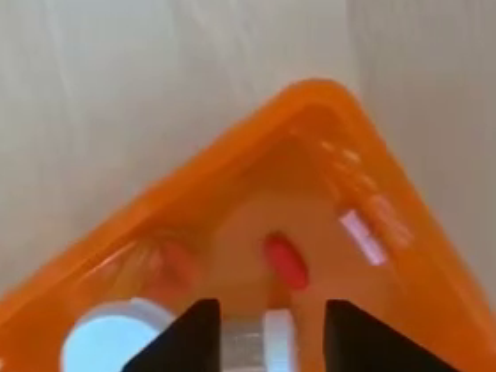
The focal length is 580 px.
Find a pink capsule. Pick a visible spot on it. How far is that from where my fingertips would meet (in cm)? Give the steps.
Where the fingertips would meet: pixel (267, 326), depth ≈ 11.0 cm
Pink capsule: pixel (364, 232), depth ≈ 17.1 cm
Ahead = object depth - fingertip depth = 17.1 - 11.0 = 6.1 cm
Right of the fingertips ≈ 3.4 cm
Down from the fingertips ≈ -1.7 cm
Distance = √(ahead² + right² + down²) = √(6.1² + 3.4² + (-1.7)²) = 7.2 cm
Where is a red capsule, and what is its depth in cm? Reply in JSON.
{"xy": [284, 263], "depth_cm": 17.2}
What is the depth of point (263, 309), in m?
0.18
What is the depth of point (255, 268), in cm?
17.7
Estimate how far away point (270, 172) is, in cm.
16.7
